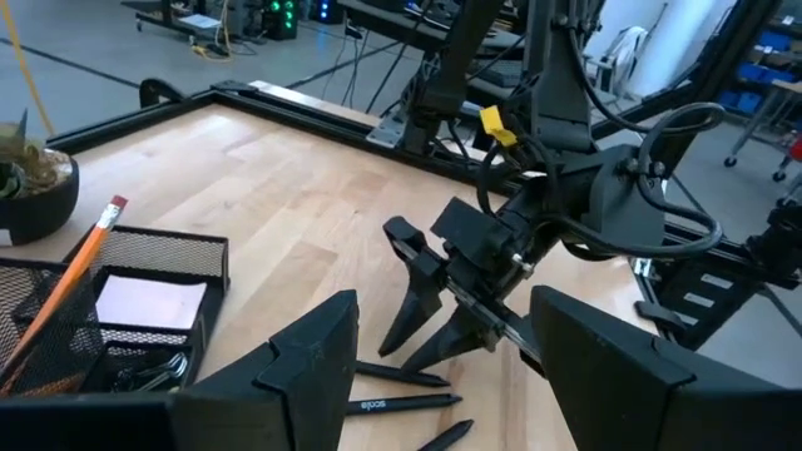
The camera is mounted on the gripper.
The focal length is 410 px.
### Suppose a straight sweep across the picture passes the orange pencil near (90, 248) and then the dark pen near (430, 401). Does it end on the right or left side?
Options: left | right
right

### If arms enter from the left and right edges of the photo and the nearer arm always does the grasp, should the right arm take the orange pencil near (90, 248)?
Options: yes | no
no

